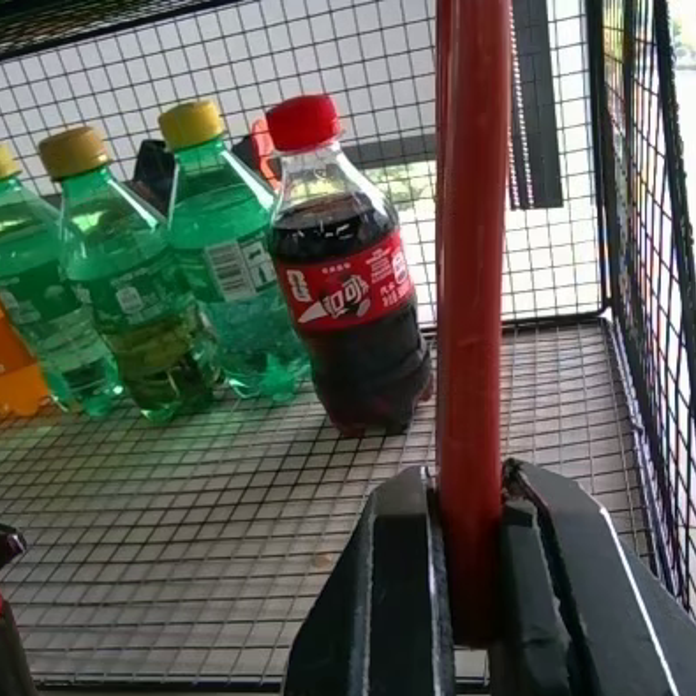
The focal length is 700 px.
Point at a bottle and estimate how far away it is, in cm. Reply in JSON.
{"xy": [217, 207], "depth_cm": 35.0}
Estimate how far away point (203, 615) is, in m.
0.27
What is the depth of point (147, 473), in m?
0.36
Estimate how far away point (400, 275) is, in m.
0.32
